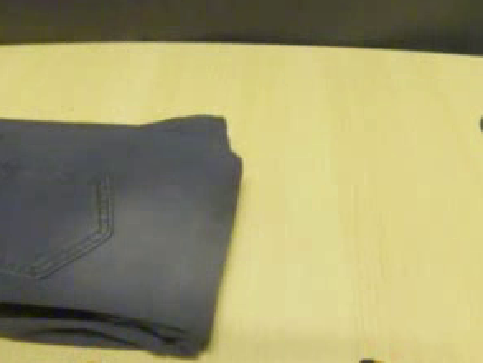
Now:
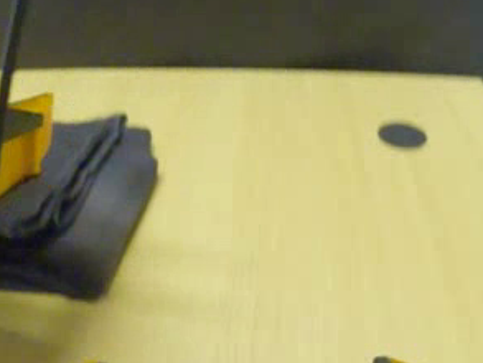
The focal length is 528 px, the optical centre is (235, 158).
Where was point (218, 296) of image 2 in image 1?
[354, 338]
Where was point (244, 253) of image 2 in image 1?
[373, 282]
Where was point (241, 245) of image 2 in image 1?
[368, 271]
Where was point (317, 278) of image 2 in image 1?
[457, 309]
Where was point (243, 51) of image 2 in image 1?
[320, 26]
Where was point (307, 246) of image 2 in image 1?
[440, 270]
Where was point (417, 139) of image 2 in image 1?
out of view
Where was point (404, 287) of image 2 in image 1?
out of view
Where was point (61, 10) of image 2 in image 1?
out of view
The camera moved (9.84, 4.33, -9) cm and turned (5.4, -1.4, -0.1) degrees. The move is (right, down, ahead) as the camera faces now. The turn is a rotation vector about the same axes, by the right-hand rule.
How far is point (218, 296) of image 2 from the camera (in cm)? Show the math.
In image 1: (354, 338)
Lens distortion: too large to triangulate
Depth by eye ≈ 39.7 cm
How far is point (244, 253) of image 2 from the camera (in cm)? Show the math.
In image 1: (373, 282)
Lens distortion: too large to triangulate
Depth by eye ≈ 43.3 cm
